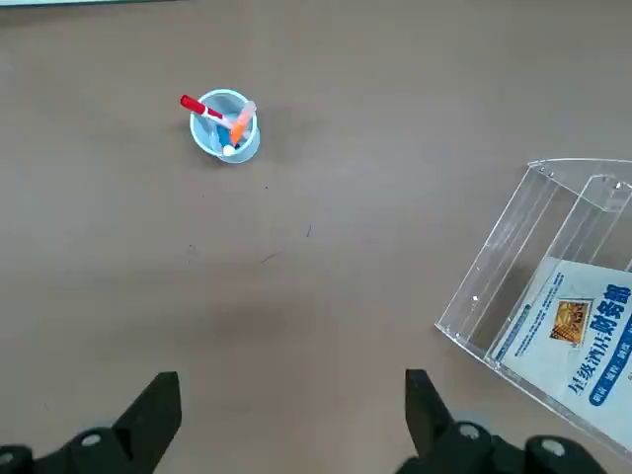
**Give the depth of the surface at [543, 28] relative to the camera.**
~618 mm

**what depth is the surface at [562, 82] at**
~624 mm

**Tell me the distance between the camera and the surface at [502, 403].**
~650 mm

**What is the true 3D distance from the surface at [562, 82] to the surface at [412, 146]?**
~270 mm

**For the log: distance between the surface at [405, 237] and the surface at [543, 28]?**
~408 mm

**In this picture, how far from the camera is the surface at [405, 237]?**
~631 mm

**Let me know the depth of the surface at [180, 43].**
~605 mm

